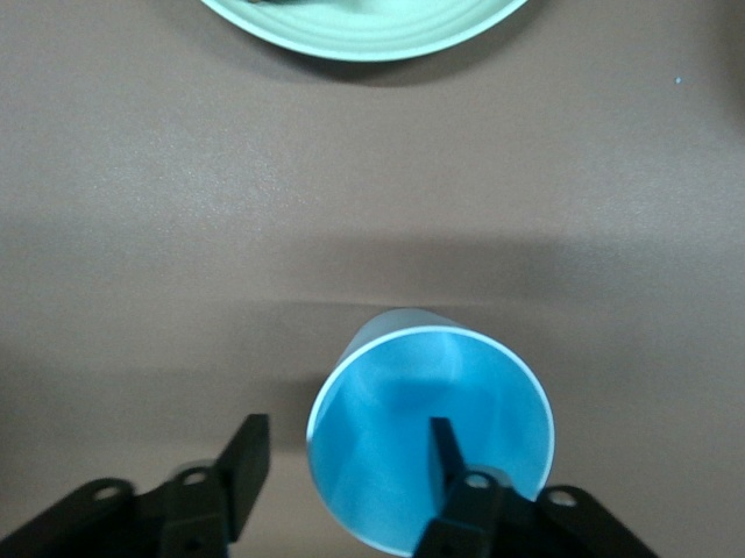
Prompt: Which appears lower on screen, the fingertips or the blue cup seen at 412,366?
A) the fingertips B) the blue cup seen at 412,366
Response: A

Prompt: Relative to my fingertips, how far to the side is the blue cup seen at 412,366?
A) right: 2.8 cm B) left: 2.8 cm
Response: A

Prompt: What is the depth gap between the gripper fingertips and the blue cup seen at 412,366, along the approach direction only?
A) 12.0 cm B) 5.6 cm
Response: B

